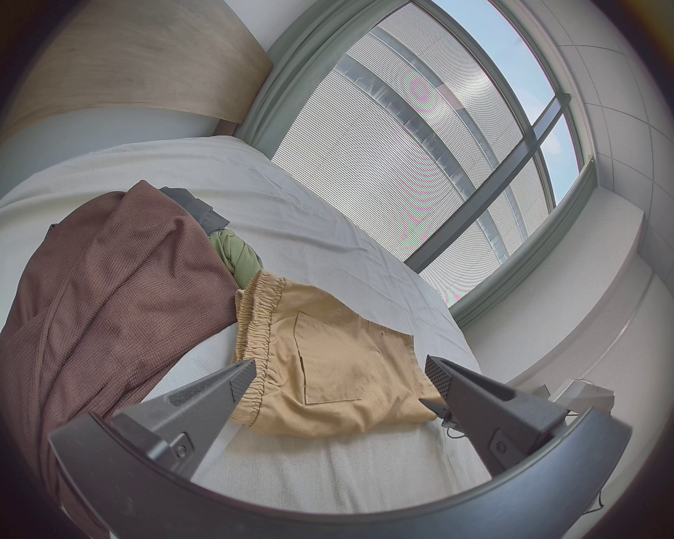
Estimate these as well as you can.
Tell me how far into the scene the surface at column 275, row 239 sits, measured from the camera.

42.3 cm.

Which one is closer to the lens, the surface at column 196, row 352 or the surface at column 256, row 155, in this image?

The surface at column 196, row 352.

how far between the surface at column 467, row 227 and the surface at column 431, row 333

101.9 cm.

Find the distance between the surface at column 467, row 227 and the camera.

122.1 cm.

The surface at column 404, row 112 vs the surface at column 431, row 333: is the first one nearer the camera?

No.

the surface at column 244, row 137 further than 48 cm from cam

Yes.

